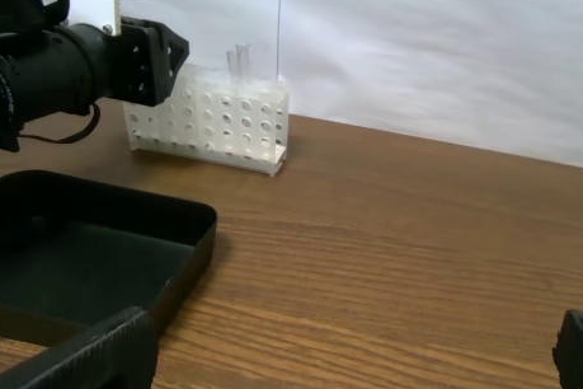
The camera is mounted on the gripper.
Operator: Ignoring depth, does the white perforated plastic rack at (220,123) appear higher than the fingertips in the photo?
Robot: Yes.
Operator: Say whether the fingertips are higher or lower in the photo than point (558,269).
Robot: In the photo, the fingertips appear lower than point (558,269).
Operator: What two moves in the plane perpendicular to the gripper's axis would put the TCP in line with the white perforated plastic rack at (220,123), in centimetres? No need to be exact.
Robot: The sideways and vertical offset from the gripper's axis to the white perforated plastic rack at (220,123) is 16 centimetres to the left and 7 centimetres down.
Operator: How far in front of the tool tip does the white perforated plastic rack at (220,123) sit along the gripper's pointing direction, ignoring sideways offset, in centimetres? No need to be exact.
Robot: The white perforated plastic rack at (220,123): 38 centimetres.
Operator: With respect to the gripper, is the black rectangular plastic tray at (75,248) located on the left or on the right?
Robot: Confirmed: left.
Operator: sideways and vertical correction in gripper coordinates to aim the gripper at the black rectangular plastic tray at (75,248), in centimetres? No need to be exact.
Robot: To center the black rectangular plastic tray at (75,248) on the tool axis, the gripper moves 24 centimetres to the left and 12 centimetres down.
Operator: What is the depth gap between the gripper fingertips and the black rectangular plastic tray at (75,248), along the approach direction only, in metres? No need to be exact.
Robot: Still 0.21 metres.
